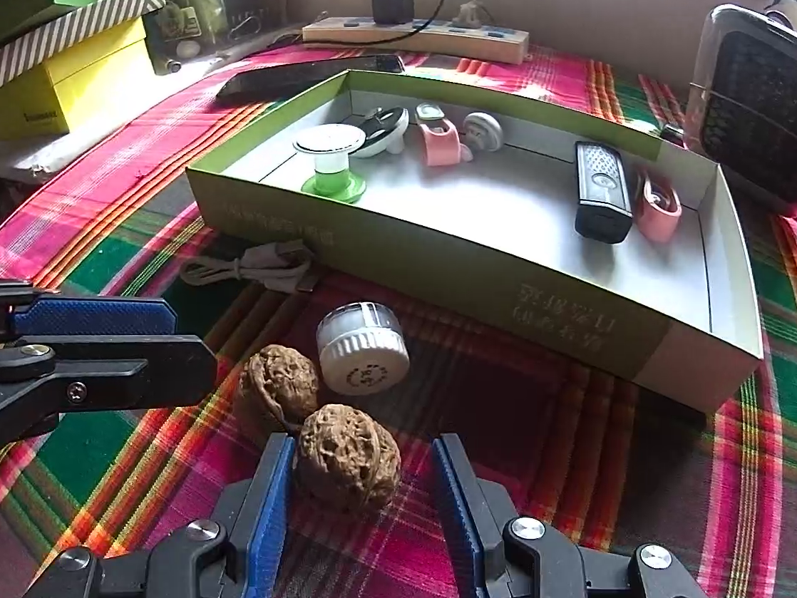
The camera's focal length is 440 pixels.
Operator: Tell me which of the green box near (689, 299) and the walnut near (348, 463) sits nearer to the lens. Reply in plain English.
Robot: When the green box near (689, 299) and the walnut near (348, 463) are compared by distance to the camera, the closer is the walnut.
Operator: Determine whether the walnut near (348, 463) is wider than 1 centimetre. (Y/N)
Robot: Y.
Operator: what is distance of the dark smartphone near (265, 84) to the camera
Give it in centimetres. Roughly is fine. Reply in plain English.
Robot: The estimated depth of the dark smartphone near (265, 84) from the camera is 32 centimetres.
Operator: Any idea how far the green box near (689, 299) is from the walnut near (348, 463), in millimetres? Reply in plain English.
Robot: The Euclidean distance from the green box near (689, 299) to the walnut near (348, 463) measures 166 millimetres.
